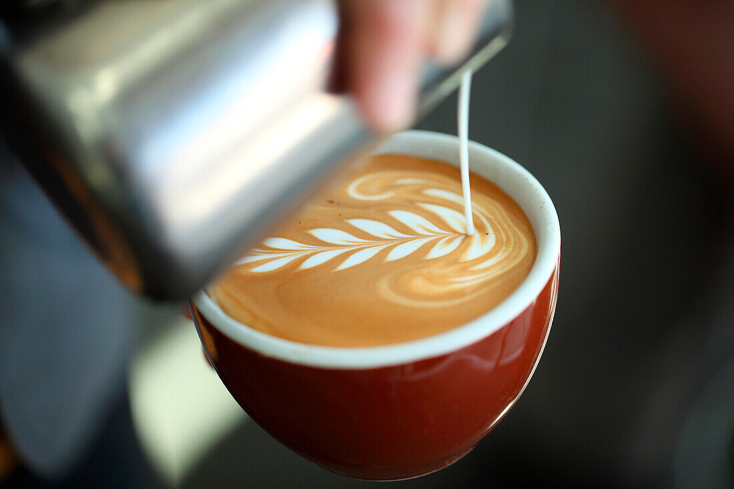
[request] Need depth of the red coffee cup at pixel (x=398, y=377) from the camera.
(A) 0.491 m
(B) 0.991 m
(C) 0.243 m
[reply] C
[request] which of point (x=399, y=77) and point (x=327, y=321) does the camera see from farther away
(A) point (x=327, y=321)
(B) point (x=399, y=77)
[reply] A
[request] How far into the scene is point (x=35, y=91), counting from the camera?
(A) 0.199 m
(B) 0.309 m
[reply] A
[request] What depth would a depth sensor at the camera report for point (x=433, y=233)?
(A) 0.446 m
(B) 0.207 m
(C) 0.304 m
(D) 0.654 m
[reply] C
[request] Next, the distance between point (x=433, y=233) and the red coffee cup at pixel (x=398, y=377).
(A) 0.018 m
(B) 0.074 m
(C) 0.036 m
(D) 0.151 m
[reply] B
